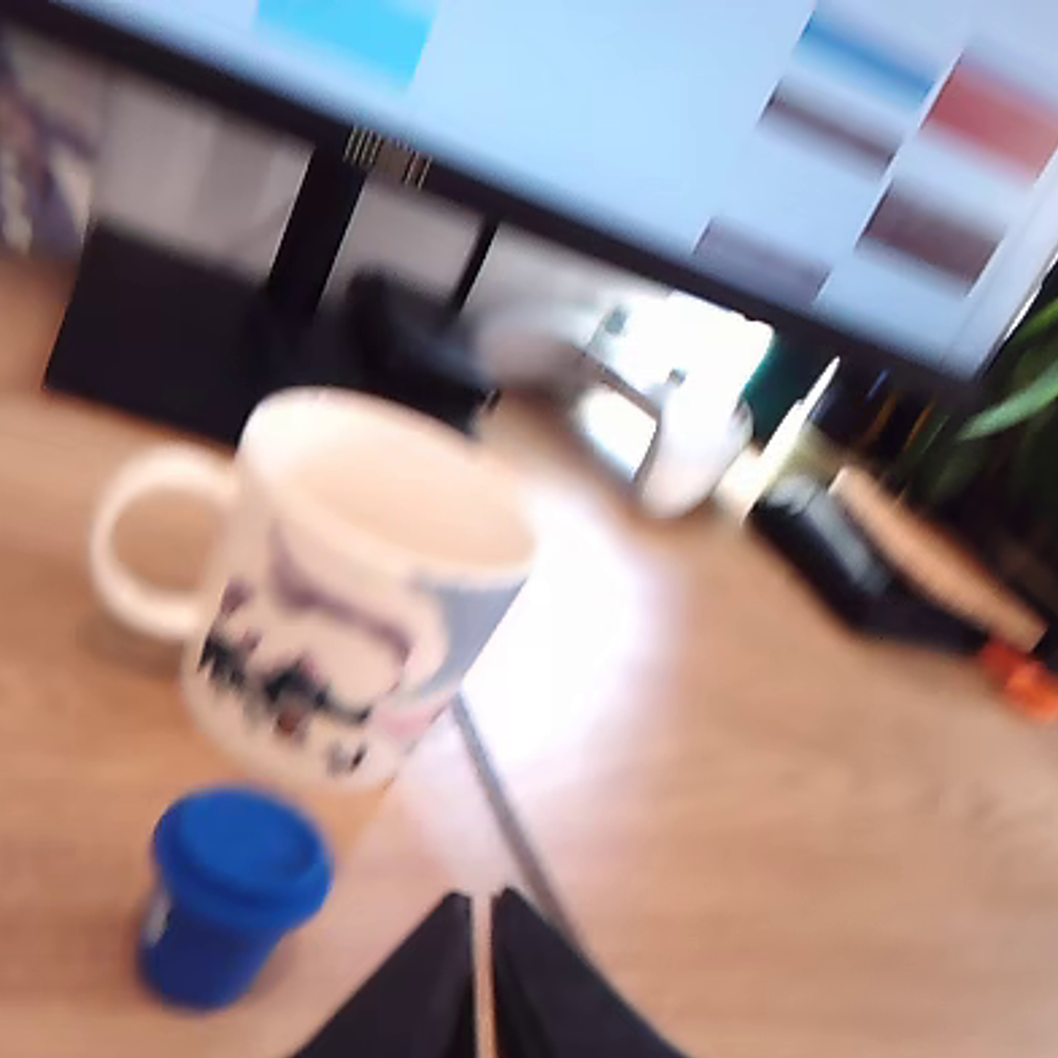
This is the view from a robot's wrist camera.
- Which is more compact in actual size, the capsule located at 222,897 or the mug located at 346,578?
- The capsule.
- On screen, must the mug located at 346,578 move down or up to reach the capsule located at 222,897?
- Down.
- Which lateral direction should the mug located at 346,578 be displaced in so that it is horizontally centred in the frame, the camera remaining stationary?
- Right.
